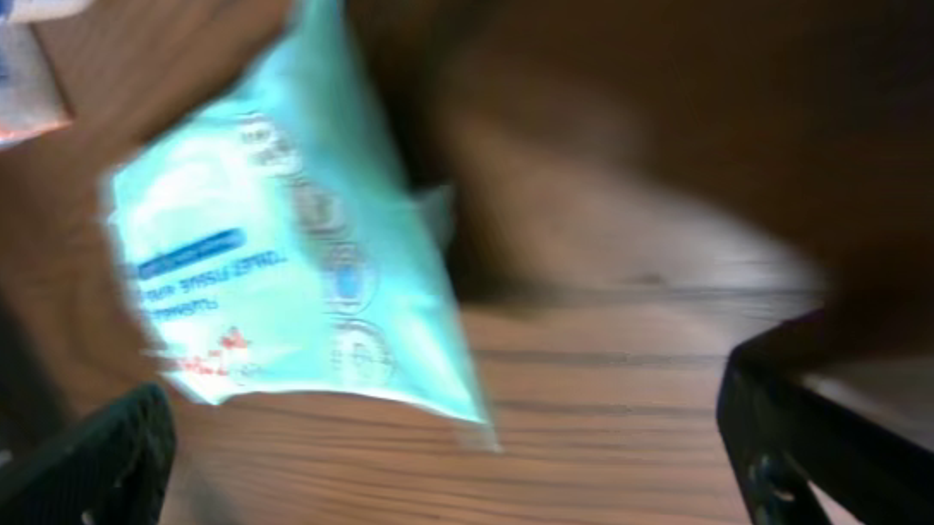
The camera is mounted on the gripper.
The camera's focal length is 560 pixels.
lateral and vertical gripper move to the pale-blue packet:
Left by 3 centimetres, up by 1 centimetre
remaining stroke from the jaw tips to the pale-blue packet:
4 centimetres
